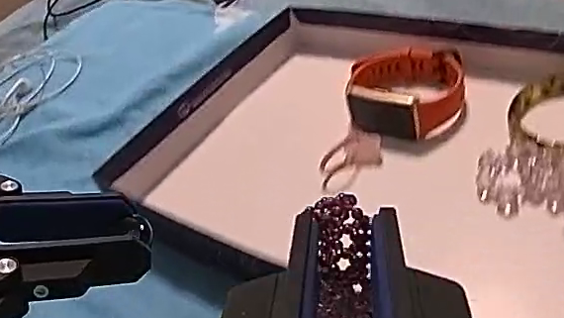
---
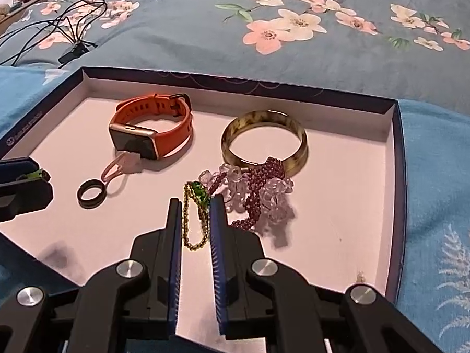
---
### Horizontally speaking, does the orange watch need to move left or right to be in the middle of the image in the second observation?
Right.

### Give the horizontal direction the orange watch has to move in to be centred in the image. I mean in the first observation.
Left.

